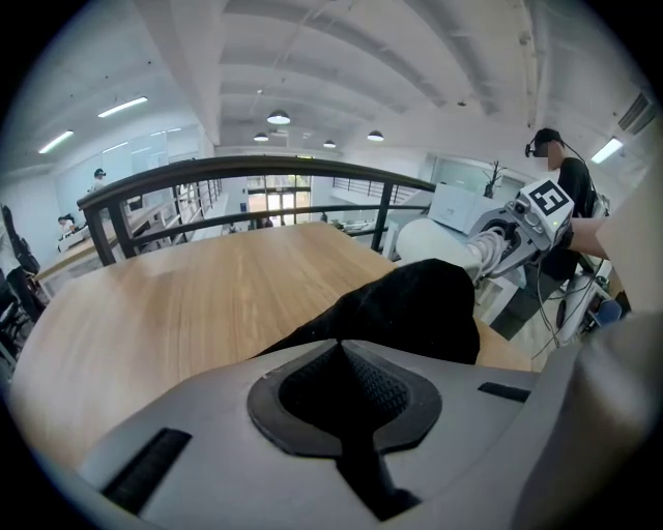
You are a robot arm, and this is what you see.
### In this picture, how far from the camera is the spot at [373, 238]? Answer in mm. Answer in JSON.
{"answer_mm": 1170}

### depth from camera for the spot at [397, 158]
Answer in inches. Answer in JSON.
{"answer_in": 188.1}

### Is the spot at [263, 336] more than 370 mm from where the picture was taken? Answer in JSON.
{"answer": false}

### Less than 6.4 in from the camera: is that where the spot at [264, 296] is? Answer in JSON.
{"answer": false}

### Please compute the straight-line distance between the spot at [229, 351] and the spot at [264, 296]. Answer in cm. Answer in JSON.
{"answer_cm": 11.4}

